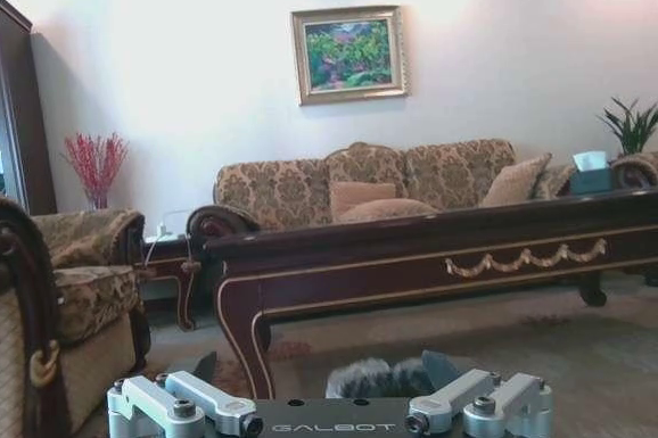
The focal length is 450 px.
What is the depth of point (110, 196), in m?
3.220
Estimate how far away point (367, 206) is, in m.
2.558
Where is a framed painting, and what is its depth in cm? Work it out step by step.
Location: (351, 52)
Opposite edges: (296, 58), (404, 49)
Apparent span = √((404 − 296)² + (58 − 49)²) = 108 px
Actual span ≈ 80.2 cm
Distance = focal length × actual span / apparent span = 450 × 80.2 / 108 = 334.2 cm
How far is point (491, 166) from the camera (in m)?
3.063
